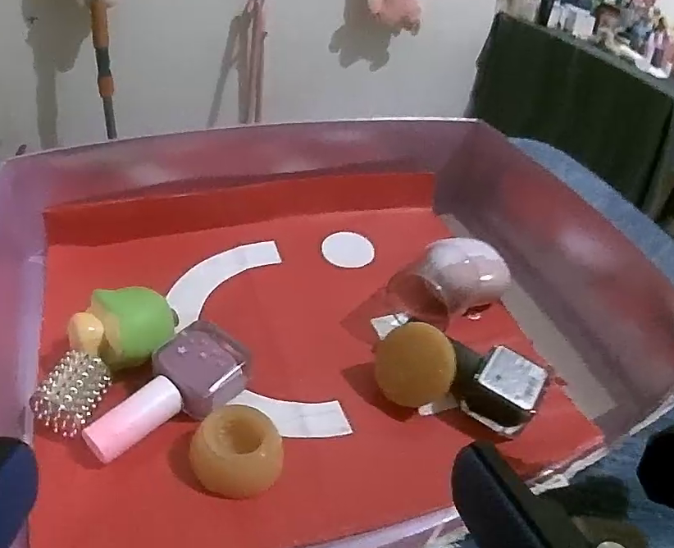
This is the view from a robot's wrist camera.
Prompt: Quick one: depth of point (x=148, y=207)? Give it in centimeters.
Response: 27.7 centimeters, roughly.

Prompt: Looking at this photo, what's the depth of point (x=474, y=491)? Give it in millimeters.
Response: Its depth is about 101 millimeters.

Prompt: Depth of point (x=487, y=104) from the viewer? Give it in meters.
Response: Roughly 1.515 meters.

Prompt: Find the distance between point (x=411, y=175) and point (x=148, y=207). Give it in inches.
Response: 6.8 inches

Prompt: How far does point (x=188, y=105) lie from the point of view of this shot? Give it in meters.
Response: Roughly 1.207 meters from the viewpoint.

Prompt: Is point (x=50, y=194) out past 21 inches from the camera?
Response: no

